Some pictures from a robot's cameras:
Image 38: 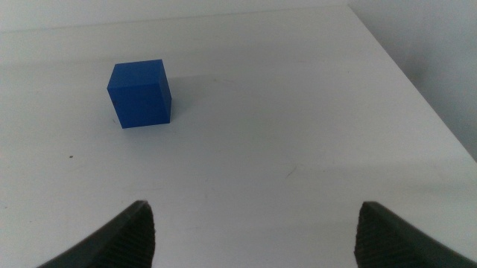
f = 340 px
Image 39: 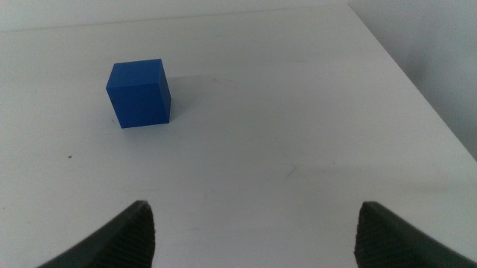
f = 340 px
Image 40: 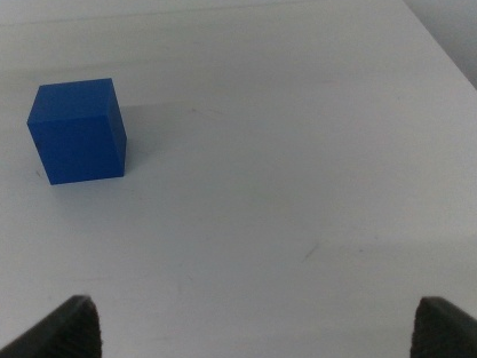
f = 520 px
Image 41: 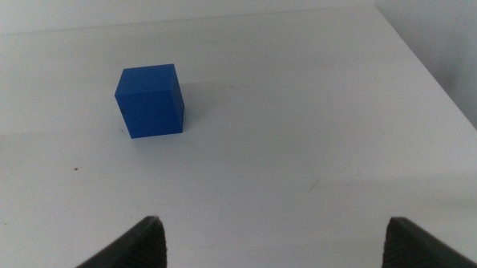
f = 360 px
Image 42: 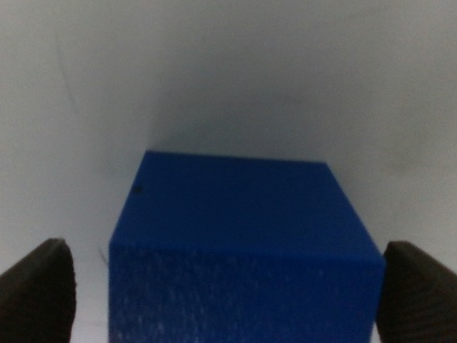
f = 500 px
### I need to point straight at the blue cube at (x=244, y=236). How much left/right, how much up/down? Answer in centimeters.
0.2 cm to the right, 1.7 cm up

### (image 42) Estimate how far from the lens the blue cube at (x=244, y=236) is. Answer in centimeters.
approximately 10.2 cm

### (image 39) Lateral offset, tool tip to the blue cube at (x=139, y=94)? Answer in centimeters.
10.7 cm to the left

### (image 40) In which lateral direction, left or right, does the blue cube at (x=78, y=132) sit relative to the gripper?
left

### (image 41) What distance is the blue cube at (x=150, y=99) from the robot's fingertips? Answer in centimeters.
approximately 25.8 cm

